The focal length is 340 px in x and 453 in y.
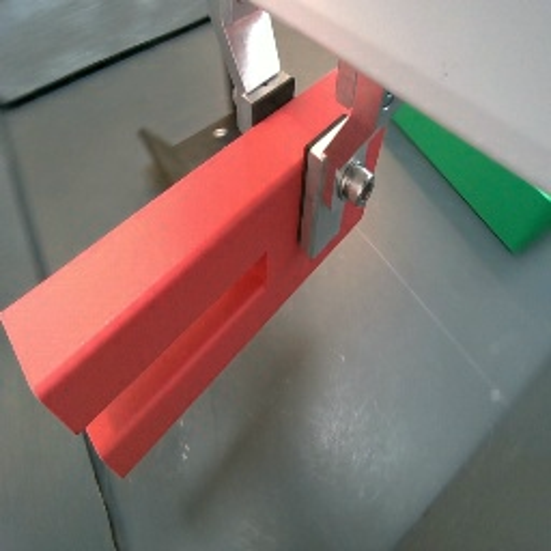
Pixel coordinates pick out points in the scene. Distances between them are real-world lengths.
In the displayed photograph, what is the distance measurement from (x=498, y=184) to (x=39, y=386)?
33.1cm

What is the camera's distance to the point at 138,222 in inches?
4.21

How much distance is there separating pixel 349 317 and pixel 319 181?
0.524ft

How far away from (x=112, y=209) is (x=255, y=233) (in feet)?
0.833

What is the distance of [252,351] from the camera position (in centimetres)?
25.7

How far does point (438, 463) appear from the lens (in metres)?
0.219

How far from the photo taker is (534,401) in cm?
22.1

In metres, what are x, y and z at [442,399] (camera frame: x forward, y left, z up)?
(0.238, -0.123, -0.065)

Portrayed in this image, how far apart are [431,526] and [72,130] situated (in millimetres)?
438

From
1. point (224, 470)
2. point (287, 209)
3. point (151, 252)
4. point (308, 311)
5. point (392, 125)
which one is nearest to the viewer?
point (151, 252)

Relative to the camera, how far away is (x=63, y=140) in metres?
0.373

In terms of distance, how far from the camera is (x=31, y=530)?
6.95 inches

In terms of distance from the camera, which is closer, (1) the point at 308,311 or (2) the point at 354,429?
(2) the point at 354,429

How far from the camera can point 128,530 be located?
0.206m

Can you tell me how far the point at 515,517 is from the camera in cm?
17.3

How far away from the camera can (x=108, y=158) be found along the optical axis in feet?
1.178

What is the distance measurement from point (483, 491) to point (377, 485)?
5.9 centimetres

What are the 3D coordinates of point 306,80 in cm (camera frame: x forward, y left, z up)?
(41.2, -4.6, 18.2)

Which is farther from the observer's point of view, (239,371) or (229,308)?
(239,371)

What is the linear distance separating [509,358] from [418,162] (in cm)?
16.6

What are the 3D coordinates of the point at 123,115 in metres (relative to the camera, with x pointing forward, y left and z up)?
(0.391, 0.170, 0.143)

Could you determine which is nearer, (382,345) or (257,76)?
(257,76)

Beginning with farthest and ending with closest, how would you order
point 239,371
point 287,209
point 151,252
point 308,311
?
point 308,311 → point 239,371 → point 287,209 → point 151,252
